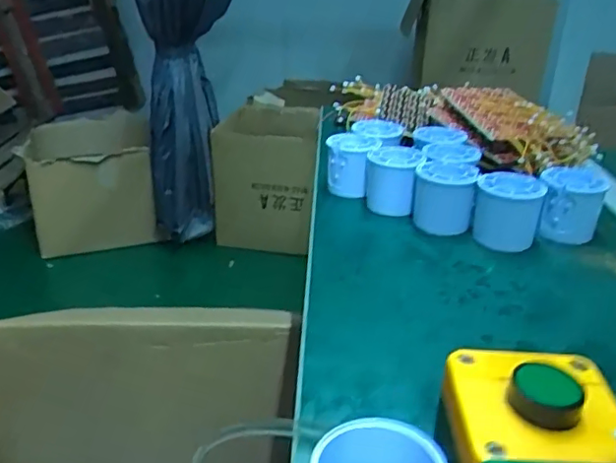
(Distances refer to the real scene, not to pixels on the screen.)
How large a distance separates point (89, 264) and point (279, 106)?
0.95 meters

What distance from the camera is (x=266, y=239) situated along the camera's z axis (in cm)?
206.3

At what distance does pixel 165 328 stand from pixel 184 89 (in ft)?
3.71

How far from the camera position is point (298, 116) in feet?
7.18

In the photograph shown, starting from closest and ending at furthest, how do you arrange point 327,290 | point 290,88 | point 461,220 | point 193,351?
point 327,290 < point 461,220 < point 193,351 < point 290,88

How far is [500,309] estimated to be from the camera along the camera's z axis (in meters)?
0.41

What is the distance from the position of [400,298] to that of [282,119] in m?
1.87

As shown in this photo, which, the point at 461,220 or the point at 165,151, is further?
the point at 165,151

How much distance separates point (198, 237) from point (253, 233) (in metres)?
0.20

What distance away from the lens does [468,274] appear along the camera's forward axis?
0.45 m

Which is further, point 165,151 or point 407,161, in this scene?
point 165,151

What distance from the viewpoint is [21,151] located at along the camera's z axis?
73.14 inches

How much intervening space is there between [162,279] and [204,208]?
31.7 centimetres

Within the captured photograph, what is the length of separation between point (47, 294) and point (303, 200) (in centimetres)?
103.5

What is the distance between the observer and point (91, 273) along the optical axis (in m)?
2.13

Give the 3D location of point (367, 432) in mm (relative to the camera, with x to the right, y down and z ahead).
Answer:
(25, 83, 236)

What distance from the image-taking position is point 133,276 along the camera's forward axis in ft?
6.92

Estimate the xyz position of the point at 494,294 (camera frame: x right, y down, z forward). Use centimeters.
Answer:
(14.0, 4.7, 42.9)

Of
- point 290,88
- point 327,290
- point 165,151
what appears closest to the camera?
point 327,290

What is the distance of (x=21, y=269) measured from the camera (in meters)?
2.14

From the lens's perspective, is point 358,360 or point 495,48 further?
point 495,48

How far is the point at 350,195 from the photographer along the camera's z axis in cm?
58.8

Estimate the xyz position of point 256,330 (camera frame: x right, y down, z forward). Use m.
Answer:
(-0.081, 0.155, 0.894)
